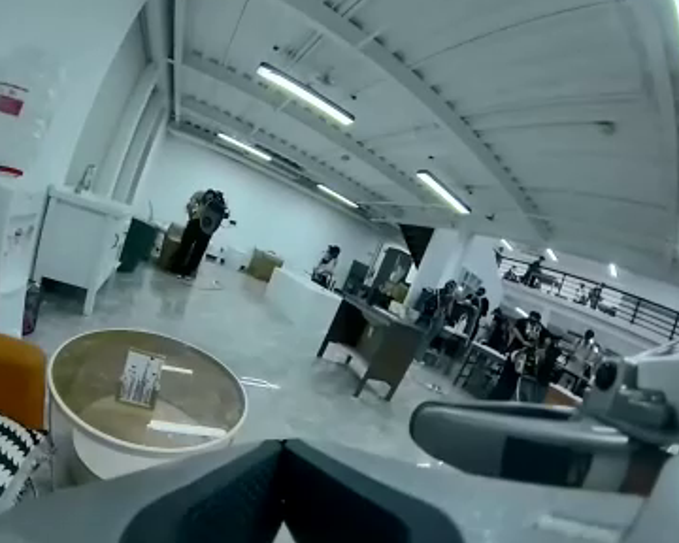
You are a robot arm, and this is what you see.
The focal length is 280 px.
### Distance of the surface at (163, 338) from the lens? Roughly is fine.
around 91 centimeters

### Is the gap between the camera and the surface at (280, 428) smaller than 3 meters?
yep

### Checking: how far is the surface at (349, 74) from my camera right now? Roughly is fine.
around 265 centimeters

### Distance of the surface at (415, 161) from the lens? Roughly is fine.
around 402 centimeters

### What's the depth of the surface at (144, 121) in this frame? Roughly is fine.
around 355 centimeters

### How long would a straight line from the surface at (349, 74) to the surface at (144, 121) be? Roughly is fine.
around 328 centimeters

